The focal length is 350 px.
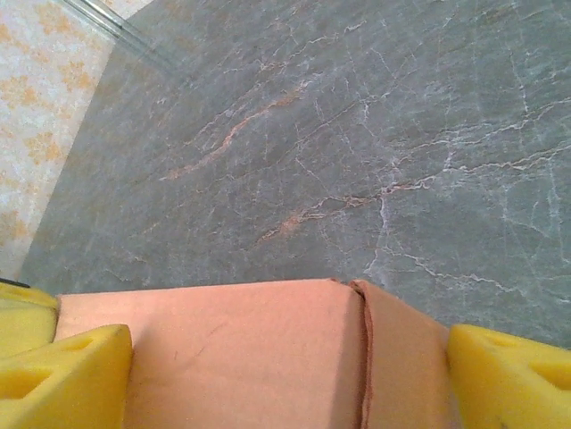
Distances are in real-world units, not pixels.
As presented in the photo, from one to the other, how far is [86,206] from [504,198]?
18.60 inches

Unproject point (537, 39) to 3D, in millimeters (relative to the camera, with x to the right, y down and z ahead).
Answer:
(112, -77, 156)

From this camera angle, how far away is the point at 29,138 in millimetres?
580

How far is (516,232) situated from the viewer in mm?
137

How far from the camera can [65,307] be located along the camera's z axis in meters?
0.14

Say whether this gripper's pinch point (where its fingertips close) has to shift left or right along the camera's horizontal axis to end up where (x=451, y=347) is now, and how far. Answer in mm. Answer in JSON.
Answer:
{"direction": "right", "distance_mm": 44}

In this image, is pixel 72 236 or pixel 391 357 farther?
pixel 72 236

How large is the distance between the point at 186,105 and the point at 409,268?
291 mm

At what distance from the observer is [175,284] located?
271mm

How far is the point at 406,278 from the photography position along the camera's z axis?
15.8 cm

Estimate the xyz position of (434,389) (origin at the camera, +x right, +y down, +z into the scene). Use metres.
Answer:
(0.037, 0.045, 0.087)

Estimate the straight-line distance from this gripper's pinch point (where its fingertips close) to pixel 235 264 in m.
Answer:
0.15

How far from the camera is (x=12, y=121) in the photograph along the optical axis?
562 millimetres

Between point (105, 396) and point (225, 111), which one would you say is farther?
point (225, 111)

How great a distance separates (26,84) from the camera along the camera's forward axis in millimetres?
571

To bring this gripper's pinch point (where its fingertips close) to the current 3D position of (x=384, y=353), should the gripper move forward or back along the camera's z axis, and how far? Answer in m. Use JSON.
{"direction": "back", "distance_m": 0.020}

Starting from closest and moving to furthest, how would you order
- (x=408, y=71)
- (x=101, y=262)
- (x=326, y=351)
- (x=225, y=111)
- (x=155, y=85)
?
(x=326, y=351)
(x=408, y=71)
(x=225, y=111)
(x=101, y=262)
(x=155, y=85)

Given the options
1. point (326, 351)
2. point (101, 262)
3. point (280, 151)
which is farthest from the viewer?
point (101, 262)

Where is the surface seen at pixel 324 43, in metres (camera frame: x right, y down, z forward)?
(0.025, -0.122, 0.251)

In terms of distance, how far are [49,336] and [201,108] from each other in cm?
25.2

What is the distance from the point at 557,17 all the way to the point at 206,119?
0.26 m

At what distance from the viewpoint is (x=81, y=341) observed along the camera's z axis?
82 mm

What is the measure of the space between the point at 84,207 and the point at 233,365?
1.524ft

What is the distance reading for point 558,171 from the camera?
13.4cm

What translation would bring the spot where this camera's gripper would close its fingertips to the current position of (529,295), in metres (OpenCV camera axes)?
(0.088, -0.004, 0.034)

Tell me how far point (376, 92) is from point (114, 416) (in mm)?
194

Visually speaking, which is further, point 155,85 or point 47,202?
point 47,202
